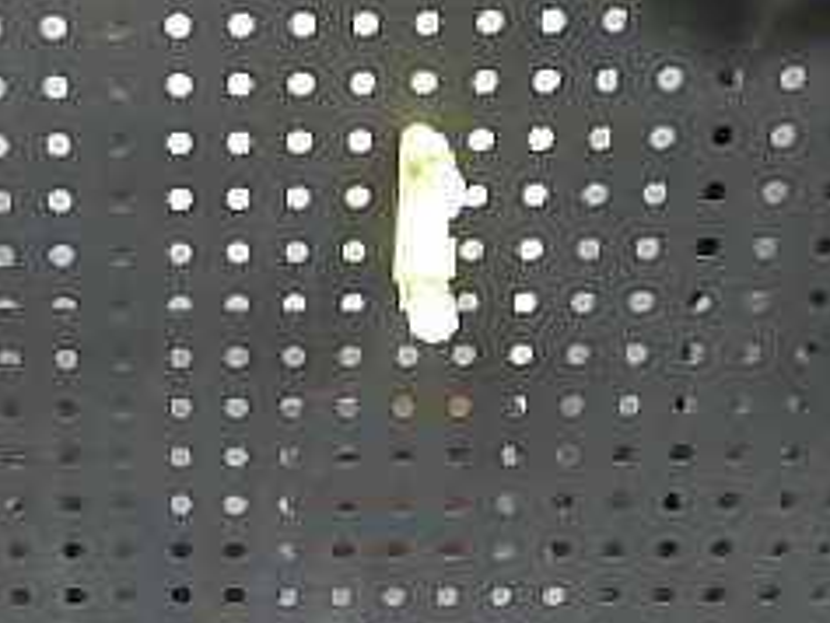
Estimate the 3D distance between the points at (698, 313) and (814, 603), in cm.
10.7
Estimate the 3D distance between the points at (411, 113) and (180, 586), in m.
0.157
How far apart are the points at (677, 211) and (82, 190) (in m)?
0.159
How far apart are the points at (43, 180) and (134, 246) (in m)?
0.031
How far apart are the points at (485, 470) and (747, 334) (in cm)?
8.1
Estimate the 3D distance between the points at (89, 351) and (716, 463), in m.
0.182
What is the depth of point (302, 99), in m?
0.445
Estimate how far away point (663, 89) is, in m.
0.445
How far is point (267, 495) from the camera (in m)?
0.497
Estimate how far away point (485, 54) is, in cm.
43.9
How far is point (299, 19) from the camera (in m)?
0.435
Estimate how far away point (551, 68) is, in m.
0.440
